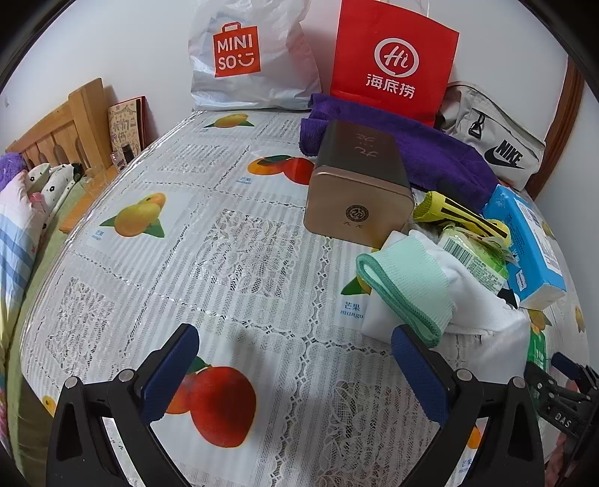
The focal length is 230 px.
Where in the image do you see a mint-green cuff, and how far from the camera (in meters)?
(407, 285), 0.128 meters

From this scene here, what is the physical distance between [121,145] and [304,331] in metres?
0.639

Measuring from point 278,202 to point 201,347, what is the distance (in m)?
0.146

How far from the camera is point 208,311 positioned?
0.148 m

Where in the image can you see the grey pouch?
(494, 138)

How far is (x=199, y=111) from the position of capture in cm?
36.7

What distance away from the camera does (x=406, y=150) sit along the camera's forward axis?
1.040ft

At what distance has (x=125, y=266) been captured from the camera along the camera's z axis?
6.27 inches

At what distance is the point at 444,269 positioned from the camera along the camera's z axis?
14.3 cm

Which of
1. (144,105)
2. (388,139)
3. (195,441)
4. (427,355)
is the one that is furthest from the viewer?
(144,105)

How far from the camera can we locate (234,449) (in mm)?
98

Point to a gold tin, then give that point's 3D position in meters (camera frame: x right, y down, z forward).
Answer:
(359,187), at (0.044, -0.051, 0.151)

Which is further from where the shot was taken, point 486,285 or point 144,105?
point 144,105

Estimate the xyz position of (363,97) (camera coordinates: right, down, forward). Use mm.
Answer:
(131, -317, 353)

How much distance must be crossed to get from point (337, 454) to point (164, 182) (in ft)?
0.983

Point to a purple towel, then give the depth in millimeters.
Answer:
[430,150], 341 millimeters

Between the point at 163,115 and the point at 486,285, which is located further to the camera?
the point at 163,115

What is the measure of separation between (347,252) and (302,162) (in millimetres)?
135

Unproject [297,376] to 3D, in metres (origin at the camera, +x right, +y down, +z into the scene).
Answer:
(0.001, 0.072, 0.130)

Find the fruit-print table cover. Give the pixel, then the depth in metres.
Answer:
(232, 239), 0.185 metres

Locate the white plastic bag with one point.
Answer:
(247, 56)

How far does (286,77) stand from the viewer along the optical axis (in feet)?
0.978

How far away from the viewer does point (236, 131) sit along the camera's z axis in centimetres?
30.3
